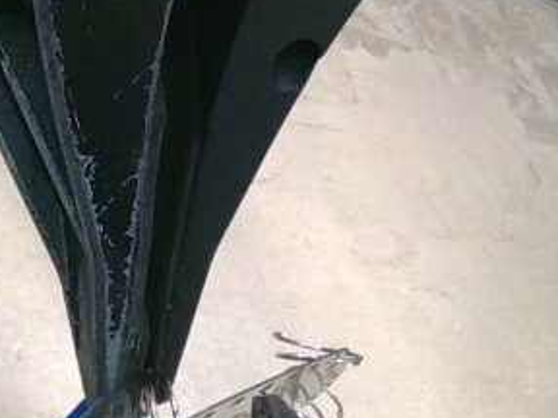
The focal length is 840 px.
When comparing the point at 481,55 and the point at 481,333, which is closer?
the point at 481,333

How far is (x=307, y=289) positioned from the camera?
1.316 ft

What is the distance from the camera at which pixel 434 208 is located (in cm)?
46.6

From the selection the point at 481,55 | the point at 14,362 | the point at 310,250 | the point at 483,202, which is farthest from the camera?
the point at 481,55

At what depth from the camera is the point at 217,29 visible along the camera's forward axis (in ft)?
0.399

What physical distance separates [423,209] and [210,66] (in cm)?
34.9

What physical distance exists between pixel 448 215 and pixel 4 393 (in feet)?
0.846

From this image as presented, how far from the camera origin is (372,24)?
547 mm

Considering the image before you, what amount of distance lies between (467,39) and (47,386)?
37.8 cm

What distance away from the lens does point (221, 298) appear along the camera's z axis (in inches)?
14.89

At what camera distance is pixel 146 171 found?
0.132m

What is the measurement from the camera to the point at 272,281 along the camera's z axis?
0.395m

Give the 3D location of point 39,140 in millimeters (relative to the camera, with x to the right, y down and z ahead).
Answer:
(-43, -12, 149)

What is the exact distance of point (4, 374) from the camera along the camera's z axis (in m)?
0.319

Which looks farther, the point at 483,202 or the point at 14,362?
the point at 483,202

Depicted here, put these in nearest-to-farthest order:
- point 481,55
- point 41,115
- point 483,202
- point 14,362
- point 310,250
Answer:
point 41,115 → point 14,362 → point 310,250 → point 483,202 → point 481,55

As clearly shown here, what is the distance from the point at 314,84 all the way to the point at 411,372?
0.593 feet

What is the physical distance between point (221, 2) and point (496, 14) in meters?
0.526

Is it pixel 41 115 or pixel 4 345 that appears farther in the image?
pixel 4 345

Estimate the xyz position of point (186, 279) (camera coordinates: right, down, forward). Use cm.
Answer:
(-1.6, 1.3, 14.8)

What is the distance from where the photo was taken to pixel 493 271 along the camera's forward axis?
0.454 meters

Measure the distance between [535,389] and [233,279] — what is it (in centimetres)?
15.8

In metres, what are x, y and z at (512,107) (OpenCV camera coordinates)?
(0.146, -0.064, 0.550)
